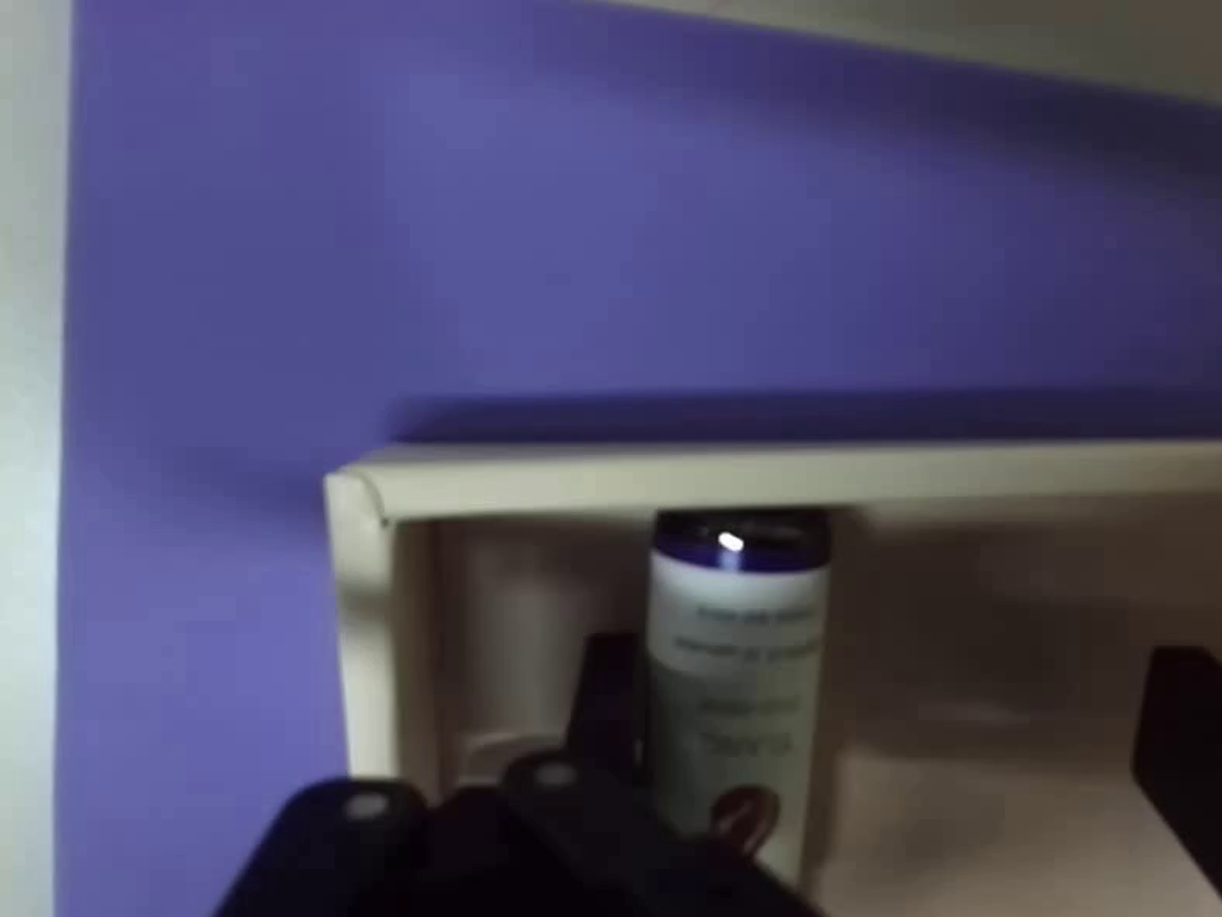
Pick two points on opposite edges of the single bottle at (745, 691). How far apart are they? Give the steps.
True span ≈ 2.2 cm
Endpoints: (649, 684), (819, 698)
Apparent span = √((819 - 649)² + (698 - 684)²) = 171 px
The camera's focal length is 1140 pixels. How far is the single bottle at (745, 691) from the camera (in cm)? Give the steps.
Depth = focal length · true span / apparent span = 1140 · 2.2 / 171 = 14.7 cm
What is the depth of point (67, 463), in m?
0.164
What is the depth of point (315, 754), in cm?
17.5
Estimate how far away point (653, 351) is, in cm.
16.2
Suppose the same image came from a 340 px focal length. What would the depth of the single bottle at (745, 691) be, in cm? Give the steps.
Depth = focal length · true span / apparent span = 340 · 2.2 / 171 = 4.4 cm
